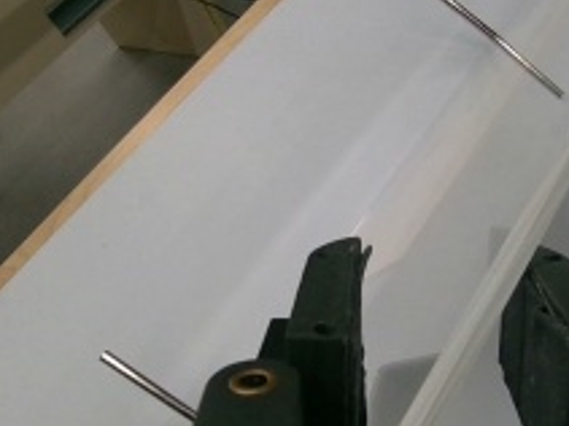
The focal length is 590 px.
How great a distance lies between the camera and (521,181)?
12.49 inches

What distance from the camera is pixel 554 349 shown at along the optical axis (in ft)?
0.254

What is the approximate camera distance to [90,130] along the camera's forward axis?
1.851 meters

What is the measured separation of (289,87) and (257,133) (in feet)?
0.165

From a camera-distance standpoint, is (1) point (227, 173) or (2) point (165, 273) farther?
(1) point (227, 173)

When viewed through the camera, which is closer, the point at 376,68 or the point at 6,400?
the point at 6,400

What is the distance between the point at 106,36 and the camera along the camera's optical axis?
7.380 feet

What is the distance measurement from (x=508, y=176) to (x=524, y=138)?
0.100ft

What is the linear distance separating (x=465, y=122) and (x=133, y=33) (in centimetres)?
181.1

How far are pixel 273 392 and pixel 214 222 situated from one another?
337mm

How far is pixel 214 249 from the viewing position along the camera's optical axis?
0.387 m

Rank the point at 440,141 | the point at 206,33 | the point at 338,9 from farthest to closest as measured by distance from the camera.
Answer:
the point at 206,33 → the point at 338,9 → the point at 440,141

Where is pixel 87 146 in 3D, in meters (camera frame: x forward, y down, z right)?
(1.794, -0.185, -0.551)

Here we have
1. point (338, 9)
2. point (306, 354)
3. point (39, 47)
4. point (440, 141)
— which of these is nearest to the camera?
point (306, 354)

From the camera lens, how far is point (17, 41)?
140.2 cm

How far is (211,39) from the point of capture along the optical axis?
1.793 meters

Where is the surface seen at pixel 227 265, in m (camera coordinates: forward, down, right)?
(0.372, 0.033, -0.034)

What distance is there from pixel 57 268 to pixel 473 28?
0.347 m

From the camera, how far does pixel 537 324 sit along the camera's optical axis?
0.084 m

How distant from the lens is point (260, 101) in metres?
0.474

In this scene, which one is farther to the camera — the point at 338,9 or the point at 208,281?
the point at 338,9

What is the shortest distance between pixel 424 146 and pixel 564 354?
0.304 meters

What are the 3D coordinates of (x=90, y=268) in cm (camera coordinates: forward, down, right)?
(42.7, 3.9, -13.2)
